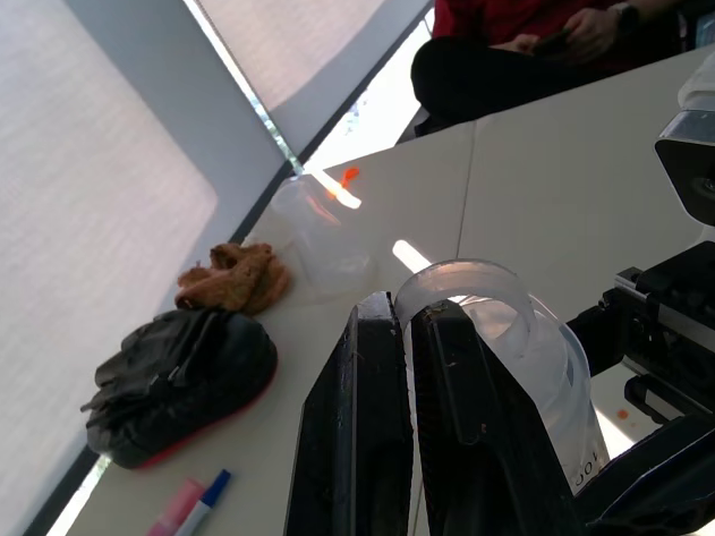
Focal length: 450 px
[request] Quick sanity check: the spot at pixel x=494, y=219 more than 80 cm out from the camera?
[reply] no
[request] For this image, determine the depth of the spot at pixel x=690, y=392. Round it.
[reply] ~14 cm
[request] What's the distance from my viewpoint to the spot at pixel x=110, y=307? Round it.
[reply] ~75 cm
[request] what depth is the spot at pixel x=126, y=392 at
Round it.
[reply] ~46 cm
